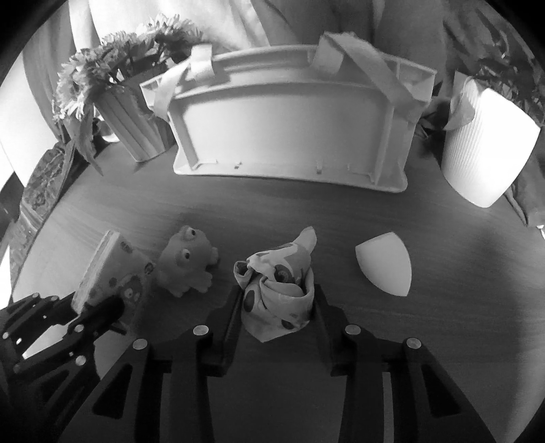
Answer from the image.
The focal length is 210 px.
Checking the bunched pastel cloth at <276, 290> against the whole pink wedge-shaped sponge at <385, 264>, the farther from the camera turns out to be the whole pink wedge-shaped sponge.
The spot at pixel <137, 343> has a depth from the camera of 6.1 centimeters.
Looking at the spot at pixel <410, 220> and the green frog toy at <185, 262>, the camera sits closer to the green frog toy at <185, 262>.
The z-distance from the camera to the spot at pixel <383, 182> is 19.2 centimeters.
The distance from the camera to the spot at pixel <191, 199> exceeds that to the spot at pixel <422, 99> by 12.1 centimeters.
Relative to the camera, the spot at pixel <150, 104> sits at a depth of 16.8 centimeters.
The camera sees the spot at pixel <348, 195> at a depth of 20.7 centimeters.
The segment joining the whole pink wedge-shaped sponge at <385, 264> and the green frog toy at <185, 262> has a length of 13.8 centimeters.
